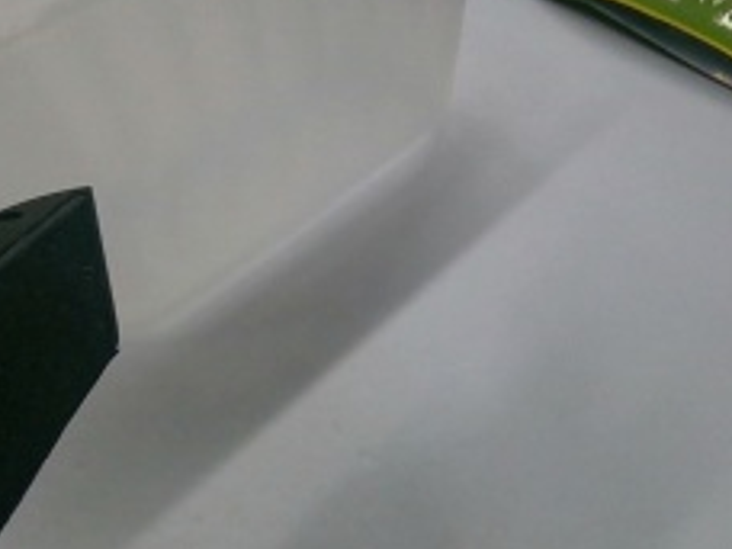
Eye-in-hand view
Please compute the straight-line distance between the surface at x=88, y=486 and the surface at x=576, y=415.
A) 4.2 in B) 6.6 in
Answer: A
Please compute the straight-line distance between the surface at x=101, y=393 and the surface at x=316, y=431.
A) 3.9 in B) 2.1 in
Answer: B
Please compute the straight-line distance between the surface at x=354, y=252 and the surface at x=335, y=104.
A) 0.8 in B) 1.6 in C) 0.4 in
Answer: B
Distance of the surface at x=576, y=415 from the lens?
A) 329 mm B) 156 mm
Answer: B
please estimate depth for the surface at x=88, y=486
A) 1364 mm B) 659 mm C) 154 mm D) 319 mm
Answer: C
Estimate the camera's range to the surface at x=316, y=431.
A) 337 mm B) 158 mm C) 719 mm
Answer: B
